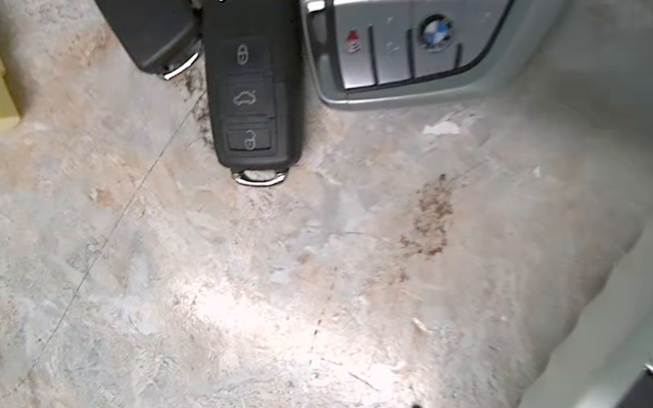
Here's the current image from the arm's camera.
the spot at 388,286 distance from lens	19.5 centimeters
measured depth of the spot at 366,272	19.7 centimeters
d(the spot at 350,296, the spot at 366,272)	1.0 centimeters
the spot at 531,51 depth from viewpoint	17.4 centimeters
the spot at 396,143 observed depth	19.1 centimeters
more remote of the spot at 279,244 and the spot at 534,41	the spot at 279,244
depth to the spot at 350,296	19.8 centimeters
